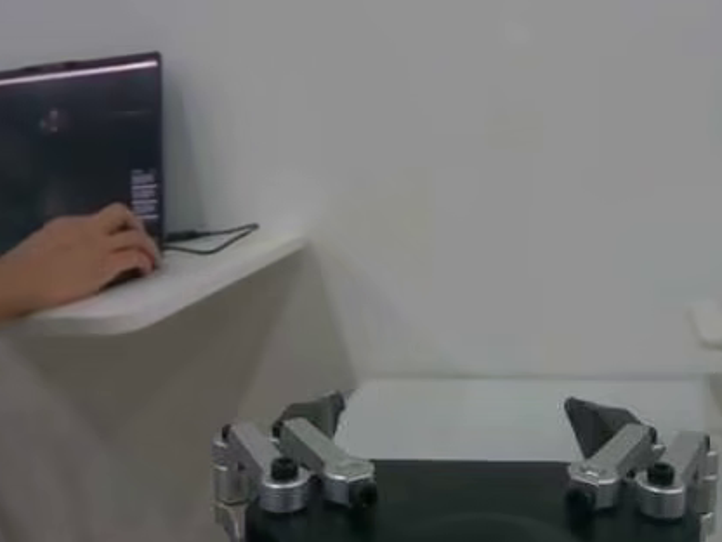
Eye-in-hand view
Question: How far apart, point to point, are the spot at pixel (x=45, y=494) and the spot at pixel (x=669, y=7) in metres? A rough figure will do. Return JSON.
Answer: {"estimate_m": 1.22}

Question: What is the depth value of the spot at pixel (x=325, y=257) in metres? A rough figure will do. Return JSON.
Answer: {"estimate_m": 0.80}

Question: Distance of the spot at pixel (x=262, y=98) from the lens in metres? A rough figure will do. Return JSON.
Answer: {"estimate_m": 0.79}

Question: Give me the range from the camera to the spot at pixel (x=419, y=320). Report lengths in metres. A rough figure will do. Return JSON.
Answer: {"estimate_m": 0.77}

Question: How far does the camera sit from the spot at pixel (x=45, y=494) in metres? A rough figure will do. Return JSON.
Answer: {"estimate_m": 1.08}

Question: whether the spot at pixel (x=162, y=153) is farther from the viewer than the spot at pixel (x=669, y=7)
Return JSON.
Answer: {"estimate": true}

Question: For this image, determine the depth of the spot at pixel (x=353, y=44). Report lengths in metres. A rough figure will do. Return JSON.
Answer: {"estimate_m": 0.73}

